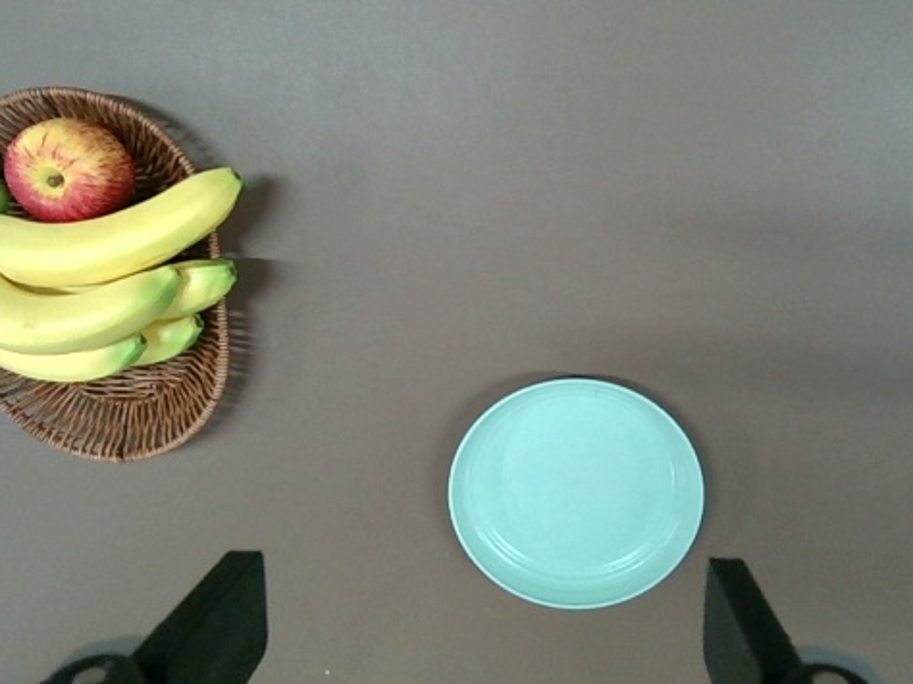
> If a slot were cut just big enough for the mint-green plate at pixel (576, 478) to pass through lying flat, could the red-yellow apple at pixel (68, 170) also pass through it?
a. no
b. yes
b. yes
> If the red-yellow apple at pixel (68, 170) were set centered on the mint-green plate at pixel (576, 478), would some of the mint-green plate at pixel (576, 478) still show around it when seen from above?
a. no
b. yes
b. yes
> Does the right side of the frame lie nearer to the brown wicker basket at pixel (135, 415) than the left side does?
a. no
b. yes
a. no
